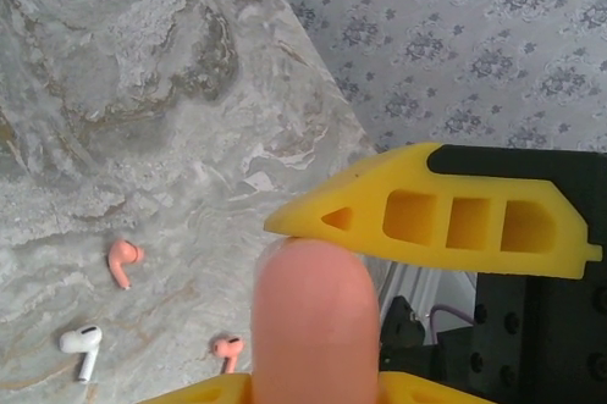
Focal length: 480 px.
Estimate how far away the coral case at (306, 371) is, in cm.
7.6
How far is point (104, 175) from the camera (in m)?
0.33
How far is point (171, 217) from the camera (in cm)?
36.2
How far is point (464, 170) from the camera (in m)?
0.09
